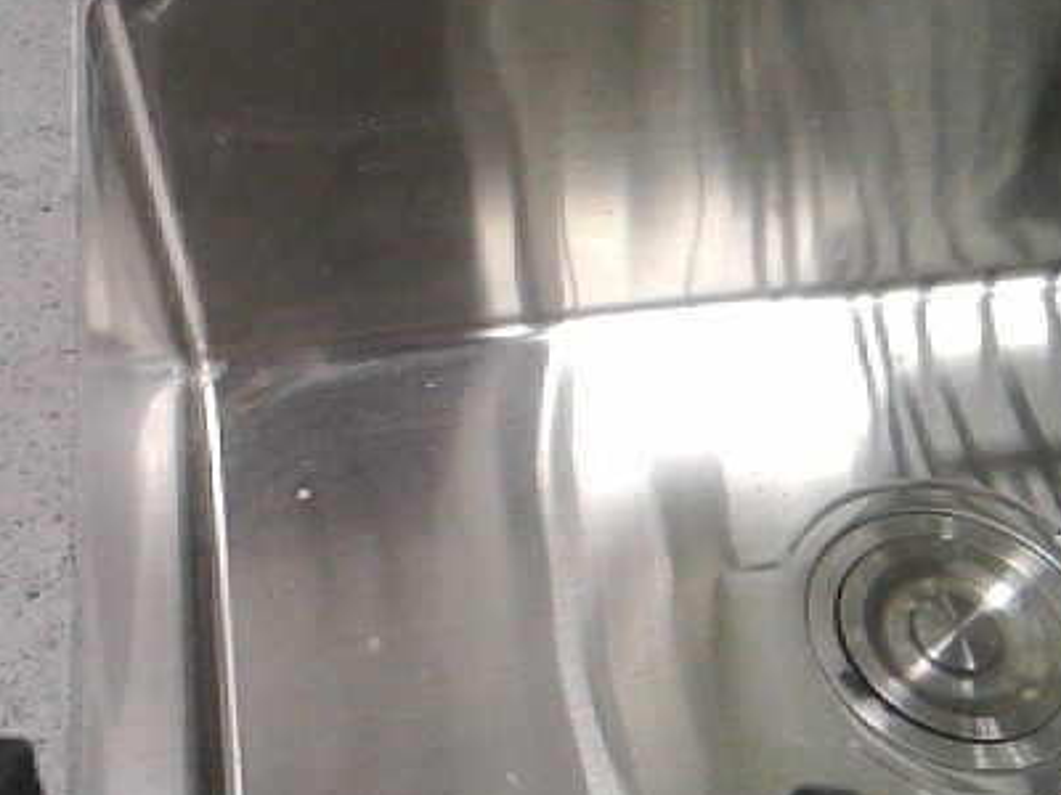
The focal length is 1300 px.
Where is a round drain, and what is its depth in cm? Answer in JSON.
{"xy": [958, 639], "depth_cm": 50.8}
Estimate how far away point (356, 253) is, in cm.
53.0
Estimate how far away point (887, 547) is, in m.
0.529
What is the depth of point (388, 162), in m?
0.490
